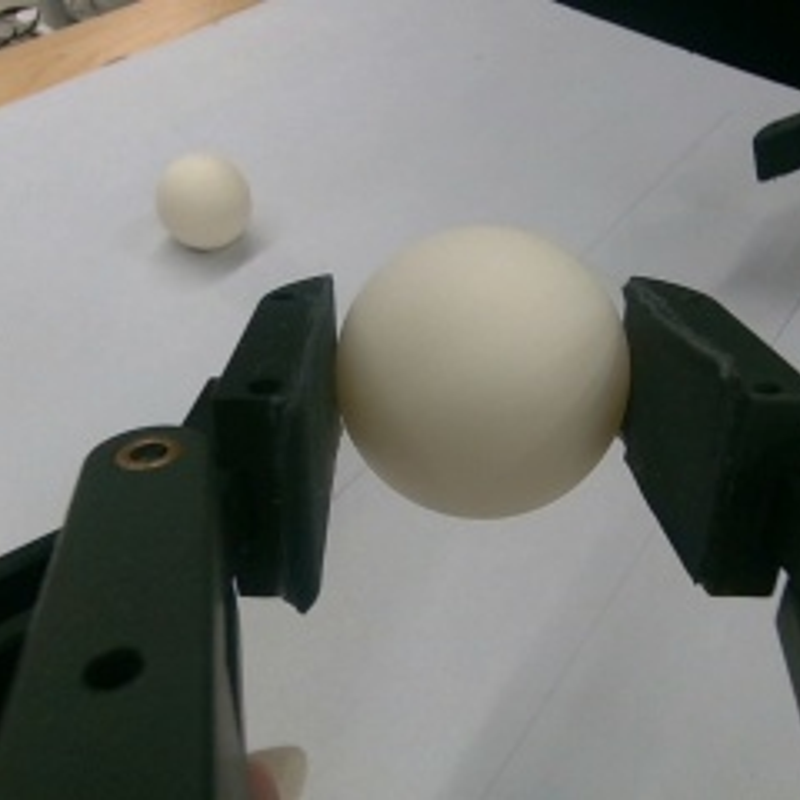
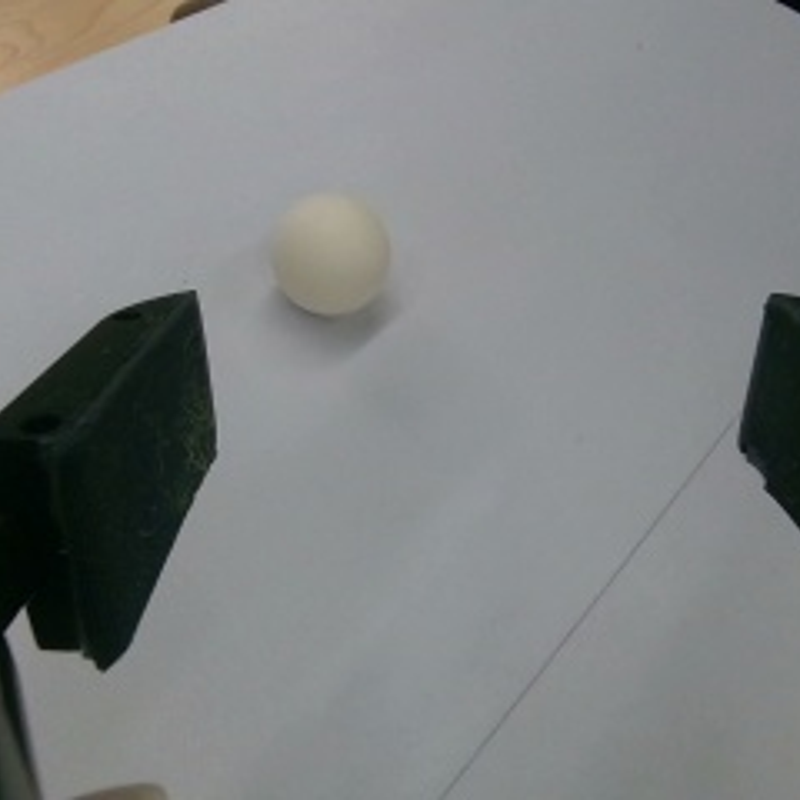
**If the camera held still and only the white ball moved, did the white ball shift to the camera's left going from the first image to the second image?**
no

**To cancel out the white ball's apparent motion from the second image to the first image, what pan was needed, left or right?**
left

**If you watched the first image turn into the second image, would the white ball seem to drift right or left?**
right

